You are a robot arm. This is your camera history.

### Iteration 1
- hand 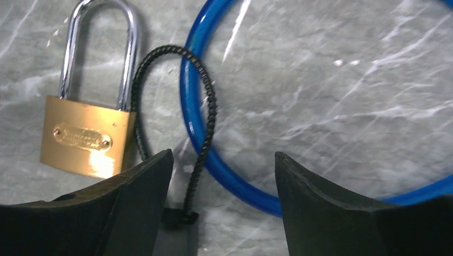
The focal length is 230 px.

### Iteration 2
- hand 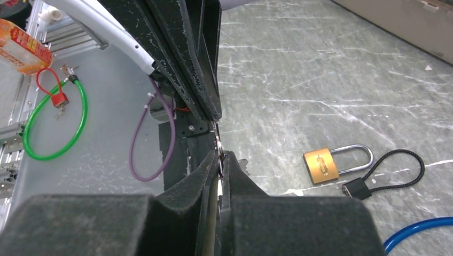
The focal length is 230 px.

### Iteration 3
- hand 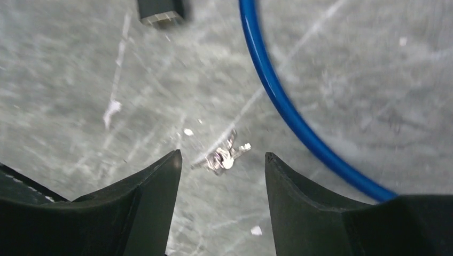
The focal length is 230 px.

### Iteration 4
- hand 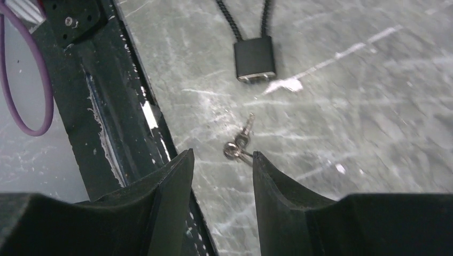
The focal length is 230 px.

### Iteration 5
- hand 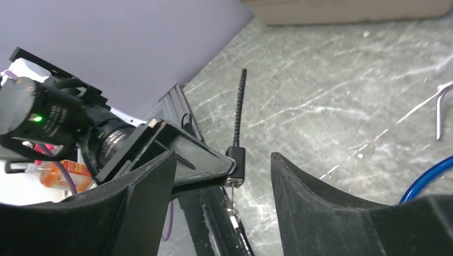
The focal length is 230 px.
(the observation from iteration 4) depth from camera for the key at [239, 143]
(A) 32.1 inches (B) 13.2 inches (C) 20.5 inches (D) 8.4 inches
D
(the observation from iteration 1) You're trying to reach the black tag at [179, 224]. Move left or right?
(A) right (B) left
B
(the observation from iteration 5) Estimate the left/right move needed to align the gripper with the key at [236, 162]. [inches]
Right: 0.4 inches.
